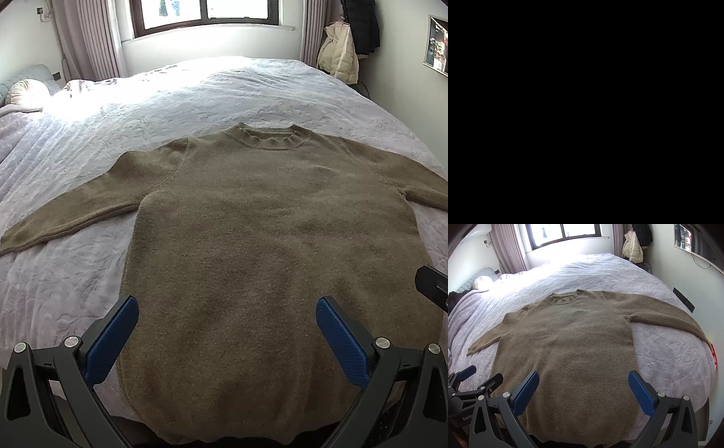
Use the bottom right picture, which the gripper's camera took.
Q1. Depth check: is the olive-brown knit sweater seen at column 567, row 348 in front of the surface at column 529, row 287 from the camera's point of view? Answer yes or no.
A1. yes

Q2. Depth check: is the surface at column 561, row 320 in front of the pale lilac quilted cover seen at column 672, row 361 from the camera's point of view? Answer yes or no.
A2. no

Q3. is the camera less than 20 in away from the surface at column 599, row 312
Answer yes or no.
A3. yes

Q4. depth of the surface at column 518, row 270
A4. 150 cm

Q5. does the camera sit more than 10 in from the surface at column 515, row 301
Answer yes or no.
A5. yes

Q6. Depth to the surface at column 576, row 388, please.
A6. 18 cm

